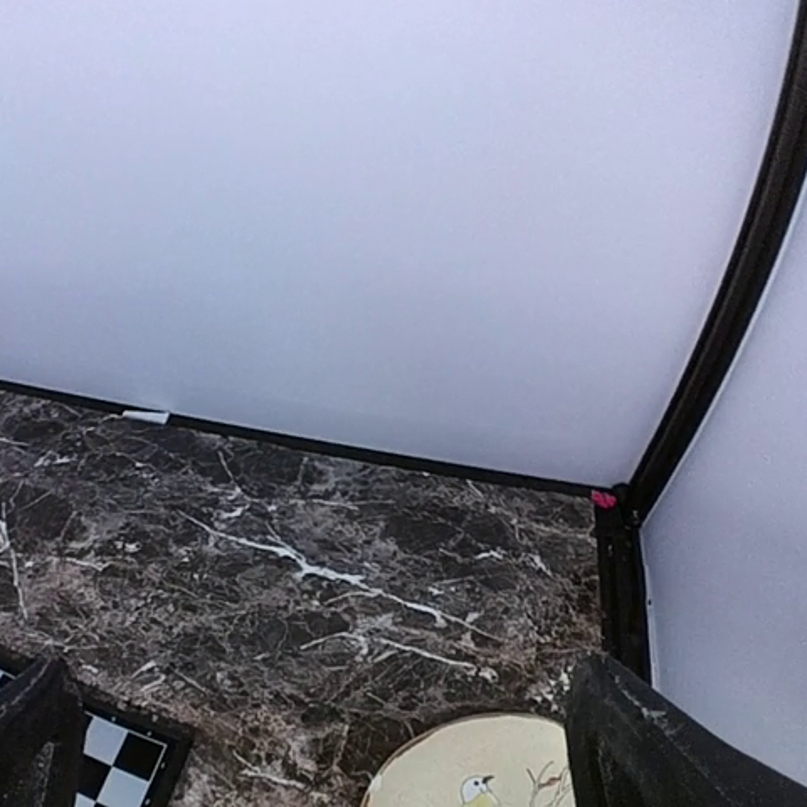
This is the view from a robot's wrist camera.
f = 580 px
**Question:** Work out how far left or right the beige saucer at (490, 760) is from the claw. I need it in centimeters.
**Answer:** 12.4 centimeters to the right

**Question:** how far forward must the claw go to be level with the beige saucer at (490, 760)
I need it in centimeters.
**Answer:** 15.0 centimeters

